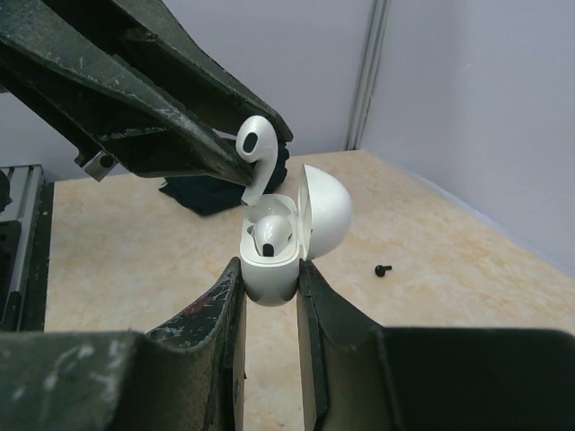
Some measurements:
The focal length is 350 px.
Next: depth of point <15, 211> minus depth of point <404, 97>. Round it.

-11 in.

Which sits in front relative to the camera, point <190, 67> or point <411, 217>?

Point <190, 67>.

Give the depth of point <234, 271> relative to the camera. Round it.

5 in.

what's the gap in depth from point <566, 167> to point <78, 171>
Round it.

7 in.

